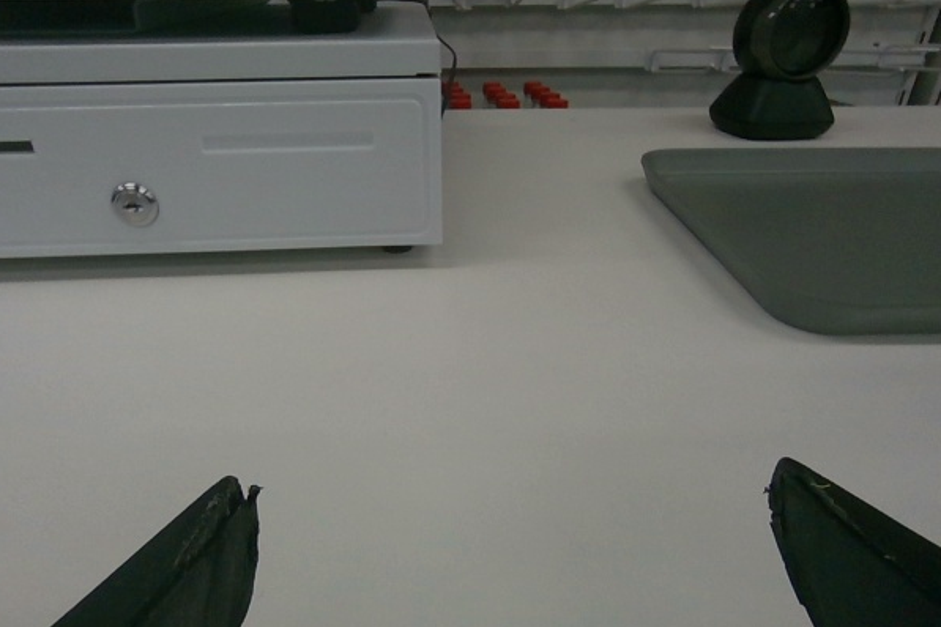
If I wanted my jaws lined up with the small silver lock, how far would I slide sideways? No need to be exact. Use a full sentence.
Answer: The TCP must translate sideways to align with the small silver lock, by 15 cm left.
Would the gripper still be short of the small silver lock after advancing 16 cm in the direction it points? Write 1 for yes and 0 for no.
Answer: 1
